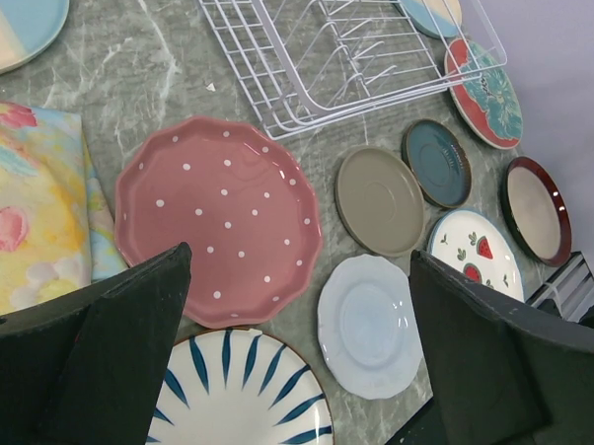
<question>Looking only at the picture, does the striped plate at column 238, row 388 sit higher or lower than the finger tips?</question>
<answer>lower</answer>
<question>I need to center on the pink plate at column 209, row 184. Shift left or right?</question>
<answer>left</answer>
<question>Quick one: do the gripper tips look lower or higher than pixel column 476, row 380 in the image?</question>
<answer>higher</answer>
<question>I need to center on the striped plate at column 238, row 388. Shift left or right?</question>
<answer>left</answer>
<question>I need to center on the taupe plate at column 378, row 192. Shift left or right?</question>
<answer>right</answer>
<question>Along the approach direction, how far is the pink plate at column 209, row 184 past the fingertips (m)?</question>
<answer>0.168</answer>
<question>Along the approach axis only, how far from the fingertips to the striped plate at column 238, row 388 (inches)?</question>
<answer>0.4</answer>
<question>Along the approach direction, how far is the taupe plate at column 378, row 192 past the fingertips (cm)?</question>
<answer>24.8</answer>
